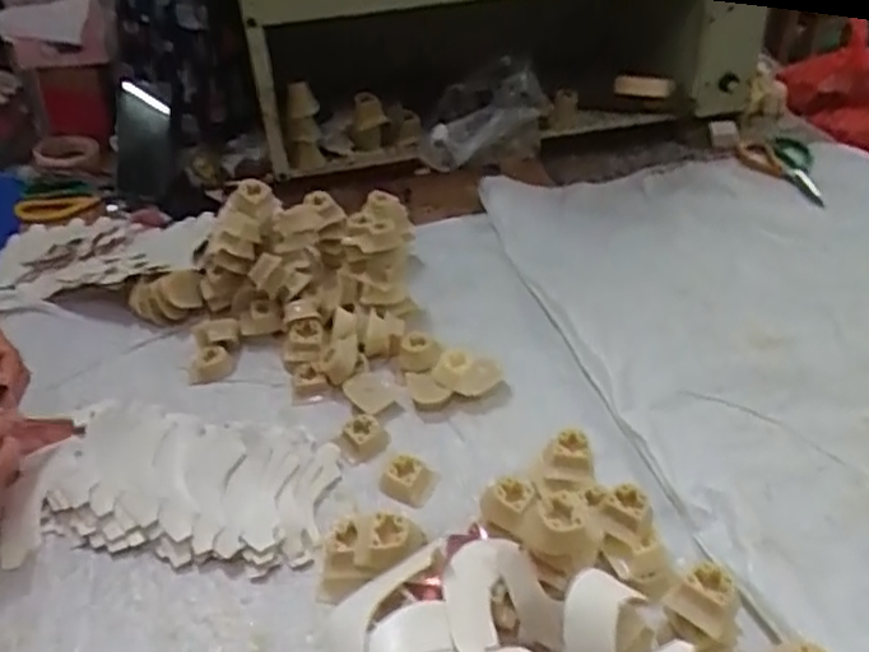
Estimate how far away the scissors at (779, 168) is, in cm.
113.7
